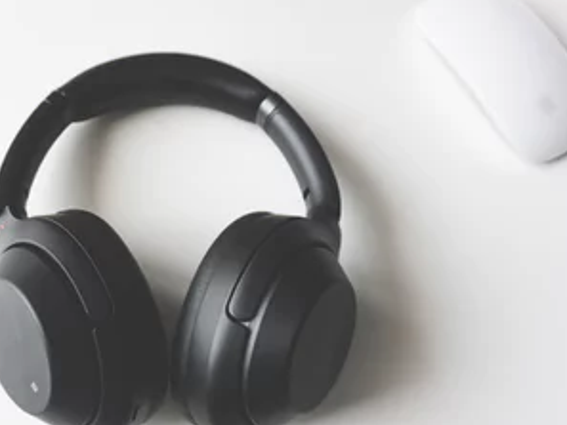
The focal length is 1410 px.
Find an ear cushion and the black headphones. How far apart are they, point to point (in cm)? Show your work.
Ear cushion: pixel (125, 324), depth ~ 63.3 cm
Black headphones: pixel (105, 294), depth ~ 63.1 cm
Gap across the image ~ 1.6 cm
Depth gap = 63.3 - 63.1 = 0.2 cm
Total distance = sqrt(gap across the image**2 + depth gap**2) = sqrt(1.6**2 + 0.2**2) = 1.6 cm
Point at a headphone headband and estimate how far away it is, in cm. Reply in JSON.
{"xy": [161, 92], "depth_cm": 70.8}
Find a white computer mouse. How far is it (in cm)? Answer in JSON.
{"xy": [510, 67], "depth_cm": 70.4}
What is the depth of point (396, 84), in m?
0.734
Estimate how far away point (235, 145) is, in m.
0.727
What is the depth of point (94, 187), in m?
0.729
